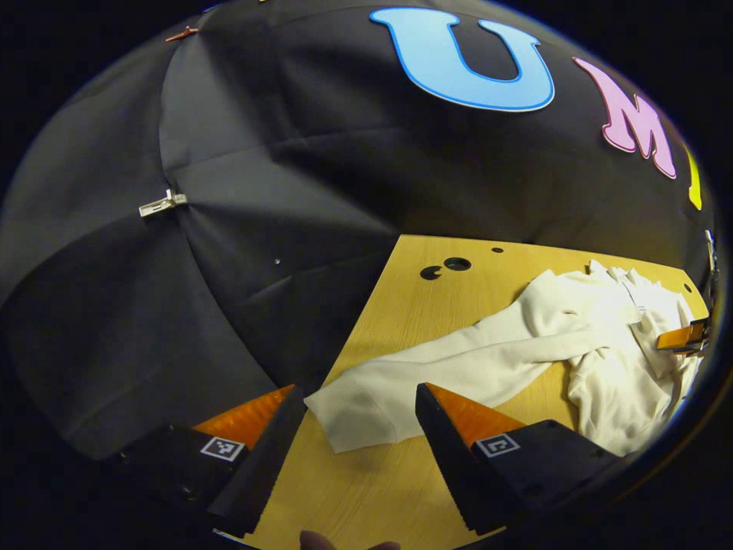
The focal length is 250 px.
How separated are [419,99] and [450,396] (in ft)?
1.595

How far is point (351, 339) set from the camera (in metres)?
0.332

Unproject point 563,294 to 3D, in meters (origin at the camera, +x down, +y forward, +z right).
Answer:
(0.036, 0.327, 0.347)

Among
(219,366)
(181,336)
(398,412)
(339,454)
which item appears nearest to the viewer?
(339,454)

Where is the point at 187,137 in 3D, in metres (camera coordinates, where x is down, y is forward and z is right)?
(-0.349, 0.342, -0.385)

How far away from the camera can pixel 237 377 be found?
0.490m

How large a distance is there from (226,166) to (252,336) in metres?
0.461

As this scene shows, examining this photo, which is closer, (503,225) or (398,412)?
(398,412)

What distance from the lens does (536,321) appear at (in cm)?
28.1

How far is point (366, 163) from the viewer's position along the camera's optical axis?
46.2 centimetres

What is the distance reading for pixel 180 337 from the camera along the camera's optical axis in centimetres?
38.3

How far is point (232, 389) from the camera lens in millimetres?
469

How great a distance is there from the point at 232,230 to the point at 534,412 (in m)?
0.624

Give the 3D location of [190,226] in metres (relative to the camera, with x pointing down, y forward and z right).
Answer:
(-0.122, 0.418, -0.377)

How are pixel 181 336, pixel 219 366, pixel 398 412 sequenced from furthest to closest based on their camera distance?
pixel 219 366 > pixel 181 336 > pixel 398 412

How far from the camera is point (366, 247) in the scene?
60.2cm

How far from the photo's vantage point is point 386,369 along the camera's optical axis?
245 millimetres

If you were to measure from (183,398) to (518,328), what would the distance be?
647mm

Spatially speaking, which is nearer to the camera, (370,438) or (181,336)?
(370,438)

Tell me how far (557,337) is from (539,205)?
0.352 m

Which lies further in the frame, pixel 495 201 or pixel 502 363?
pixel 495 201

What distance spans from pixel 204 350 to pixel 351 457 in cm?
43.1

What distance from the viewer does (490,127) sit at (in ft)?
1.082
